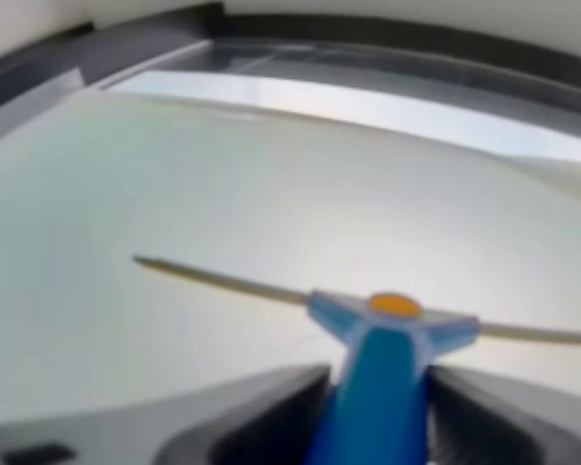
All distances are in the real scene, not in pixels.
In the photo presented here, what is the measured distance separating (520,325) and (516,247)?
72mm

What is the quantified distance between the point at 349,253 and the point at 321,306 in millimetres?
77

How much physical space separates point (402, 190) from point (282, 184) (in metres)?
0.114

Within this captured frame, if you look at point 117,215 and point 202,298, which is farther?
point 117,215

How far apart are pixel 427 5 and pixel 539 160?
65.2 cm

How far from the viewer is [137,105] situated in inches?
20.71

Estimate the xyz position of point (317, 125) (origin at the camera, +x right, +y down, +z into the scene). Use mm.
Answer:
(30, -137, 380)

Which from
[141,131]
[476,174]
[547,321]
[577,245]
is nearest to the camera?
[547,321]

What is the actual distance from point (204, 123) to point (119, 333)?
310mm

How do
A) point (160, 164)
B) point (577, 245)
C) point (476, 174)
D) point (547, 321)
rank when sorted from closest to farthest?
1. point (547, 321)
2. point (577, 245)
3. point (476, 174)
4. point (160, 164)

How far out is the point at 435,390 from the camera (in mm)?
90

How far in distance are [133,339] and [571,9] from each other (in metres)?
1.010

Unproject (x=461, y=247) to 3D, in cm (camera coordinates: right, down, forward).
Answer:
(12.8, 1.3, 20.7)

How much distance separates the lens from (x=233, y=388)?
0.293 feet

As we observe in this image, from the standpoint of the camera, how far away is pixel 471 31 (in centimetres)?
61.4

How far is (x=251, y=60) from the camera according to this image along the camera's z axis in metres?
0.781

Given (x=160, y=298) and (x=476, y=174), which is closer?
(x=160, y=298)

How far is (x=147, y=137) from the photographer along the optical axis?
414 mm

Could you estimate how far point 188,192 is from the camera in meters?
0.305

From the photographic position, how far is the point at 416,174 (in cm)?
28.1

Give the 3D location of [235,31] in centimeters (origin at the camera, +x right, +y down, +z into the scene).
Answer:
(-21.3, -66.1, 93.8)

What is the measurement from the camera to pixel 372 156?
0.315 meters

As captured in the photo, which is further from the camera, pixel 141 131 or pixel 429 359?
pixel 141 131
